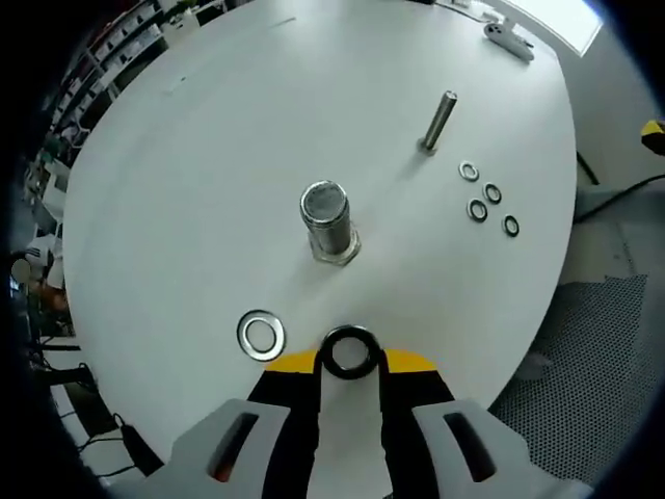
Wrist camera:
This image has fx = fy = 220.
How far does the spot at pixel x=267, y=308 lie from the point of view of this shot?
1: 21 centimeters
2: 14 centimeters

2

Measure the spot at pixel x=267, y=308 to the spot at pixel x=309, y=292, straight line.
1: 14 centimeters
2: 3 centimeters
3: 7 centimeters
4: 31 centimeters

2

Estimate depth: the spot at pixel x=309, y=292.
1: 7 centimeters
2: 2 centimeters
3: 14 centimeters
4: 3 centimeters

3

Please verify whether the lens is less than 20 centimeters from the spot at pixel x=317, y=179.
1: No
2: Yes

2

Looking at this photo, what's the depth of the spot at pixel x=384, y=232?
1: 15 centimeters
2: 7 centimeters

1

